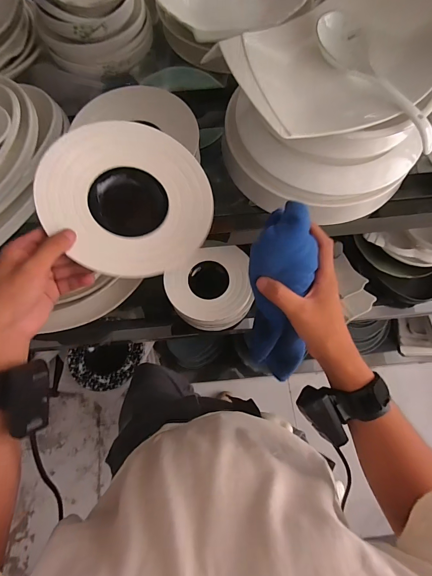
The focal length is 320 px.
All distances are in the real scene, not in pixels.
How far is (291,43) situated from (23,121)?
0.411 m

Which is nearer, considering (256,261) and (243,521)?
(243,521)

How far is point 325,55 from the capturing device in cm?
42.6

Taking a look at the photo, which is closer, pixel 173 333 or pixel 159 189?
pixel 159 189

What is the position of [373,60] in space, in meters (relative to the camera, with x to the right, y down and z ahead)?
(0.207, -0.299, 0.425)

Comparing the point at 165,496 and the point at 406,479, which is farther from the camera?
the point at 406,479

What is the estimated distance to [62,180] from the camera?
0.361 metres

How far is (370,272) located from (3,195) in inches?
32.39

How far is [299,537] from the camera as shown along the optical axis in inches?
8.99

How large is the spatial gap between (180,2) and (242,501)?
0.766 meters

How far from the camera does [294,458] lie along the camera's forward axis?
408mm

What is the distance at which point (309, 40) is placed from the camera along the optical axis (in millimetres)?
423

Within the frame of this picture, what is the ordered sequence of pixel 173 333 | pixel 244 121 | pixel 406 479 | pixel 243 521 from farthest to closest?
pixel 173 333 > pixel 244 121 > pixel 406 479 > pixel 243 521

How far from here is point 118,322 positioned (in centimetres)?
121.2

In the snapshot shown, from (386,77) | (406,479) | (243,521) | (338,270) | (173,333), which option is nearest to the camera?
(243,521)

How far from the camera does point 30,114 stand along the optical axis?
514mm

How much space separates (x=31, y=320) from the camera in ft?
1.062

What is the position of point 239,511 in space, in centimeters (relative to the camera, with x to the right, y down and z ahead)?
(1.9, 18.4, 26.5)

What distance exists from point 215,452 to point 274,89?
44.7 cm

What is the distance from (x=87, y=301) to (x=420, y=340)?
121.6 cm

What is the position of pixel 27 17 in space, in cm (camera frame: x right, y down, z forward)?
(-34.5, -49.3, 58.8)

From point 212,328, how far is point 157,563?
549 millimetres

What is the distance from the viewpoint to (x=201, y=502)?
0.277 m
